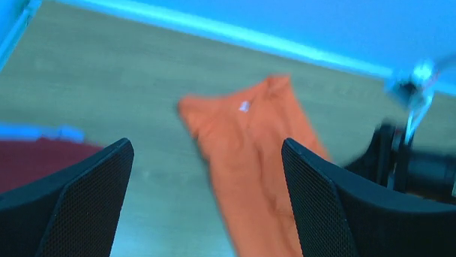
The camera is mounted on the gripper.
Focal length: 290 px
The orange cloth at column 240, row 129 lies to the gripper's right.
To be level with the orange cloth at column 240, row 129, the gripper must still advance 0.215 m.
